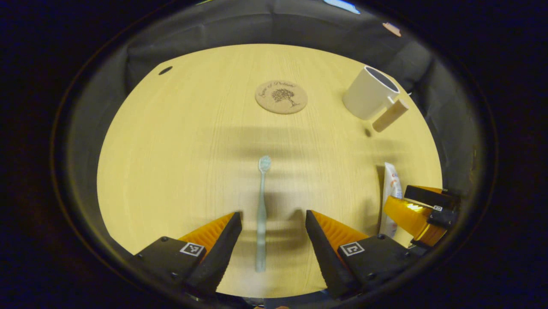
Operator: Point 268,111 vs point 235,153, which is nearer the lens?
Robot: Point 235,153
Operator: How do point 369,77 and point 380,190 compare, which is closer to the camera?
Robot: Point 369,77
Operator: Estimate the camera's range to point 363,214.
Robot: 16.4 centimeters
